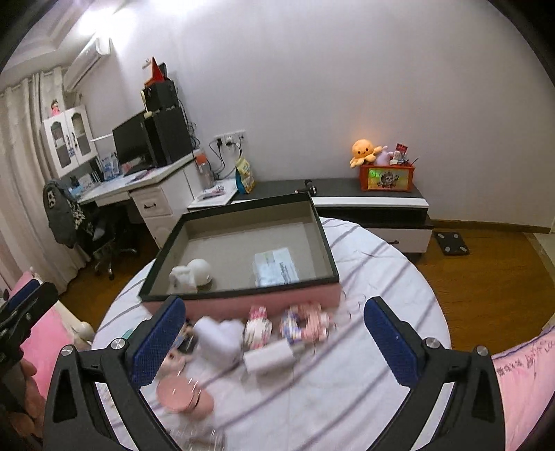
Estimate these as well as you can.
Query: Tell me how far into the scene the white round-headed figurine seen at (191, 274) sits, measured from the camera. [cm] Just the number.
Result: 29.7
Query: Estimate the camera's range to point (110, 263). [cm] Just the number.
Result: 156.9
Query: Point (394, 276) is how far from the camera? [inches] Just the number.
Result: 10.8
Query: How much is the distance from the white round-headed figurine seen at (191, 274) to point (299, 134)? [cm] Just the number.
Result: 122.5
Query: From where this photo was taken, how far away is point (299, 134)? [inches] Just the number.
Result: 49.1
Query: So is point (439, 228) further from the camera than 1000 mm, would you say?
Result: Yes.
